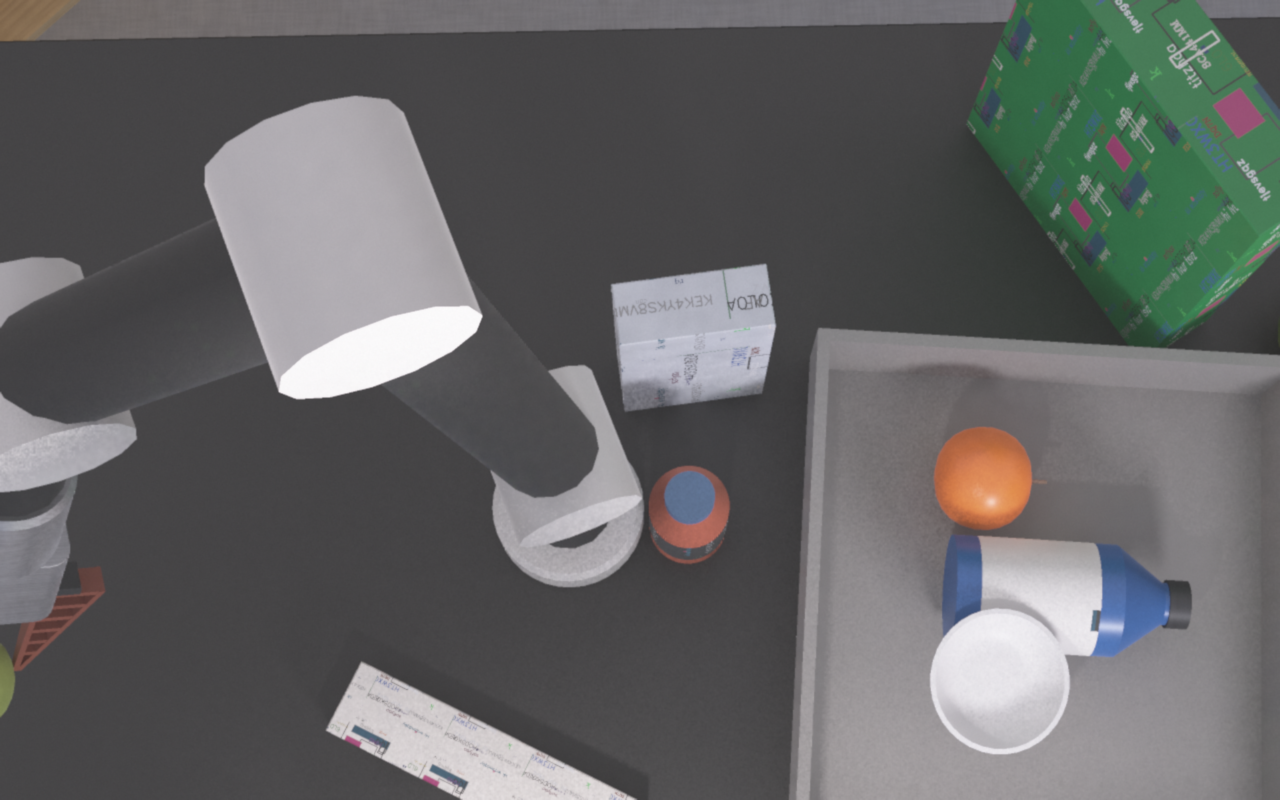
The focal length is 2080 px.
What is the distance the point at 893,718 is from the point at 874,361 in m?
0.226

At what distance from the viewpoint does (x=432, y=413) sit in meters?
0.866

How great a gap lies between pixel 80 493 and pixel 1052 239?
2.153ft

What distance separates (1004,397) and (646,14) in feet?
3.736

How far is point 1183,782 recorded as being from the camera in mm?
1292

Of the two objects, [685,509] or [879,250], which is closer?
[685,509]

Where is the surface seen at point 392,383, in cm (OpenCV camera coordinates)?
(-9.5, -0.6, 80.1)

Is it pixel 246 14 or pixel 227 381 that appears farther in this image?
pixel 246 14

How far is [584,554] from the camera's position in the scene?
1296 millimetres

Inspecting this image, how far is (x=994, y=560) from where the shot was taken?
4.128 ft

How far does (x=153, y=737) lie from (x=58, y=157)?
0.395 metres

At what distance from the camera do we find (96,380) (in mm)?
808

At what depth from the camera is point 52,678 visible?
4.322 ft

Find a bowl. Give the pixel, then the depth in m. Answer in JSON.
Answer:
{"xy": [999, 681], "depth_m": 1.255}

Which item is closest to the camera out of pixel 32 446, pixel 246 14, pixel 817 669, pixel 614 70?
pixel 32 446

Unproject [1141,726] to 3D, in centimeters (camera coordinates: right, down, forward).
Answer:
(31.4, 20.4, 130.0)

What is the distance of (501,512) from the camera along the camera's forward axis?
4.274 feet

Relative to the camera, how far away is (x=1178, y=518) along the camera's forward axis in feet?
4.362
